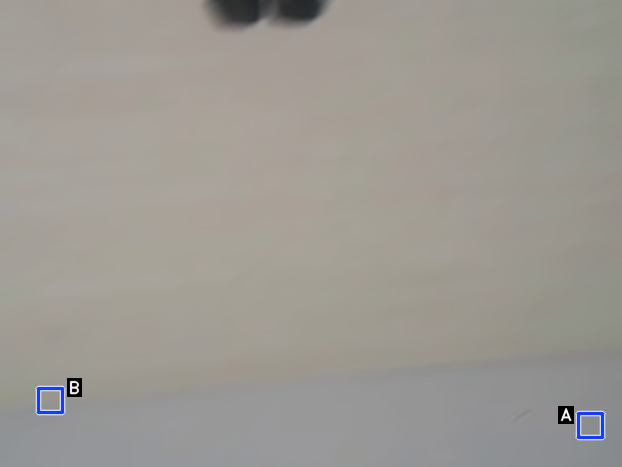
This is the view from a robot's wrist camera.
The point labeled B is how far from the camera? 70.0 cm
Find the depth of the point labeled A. 67.3 cm
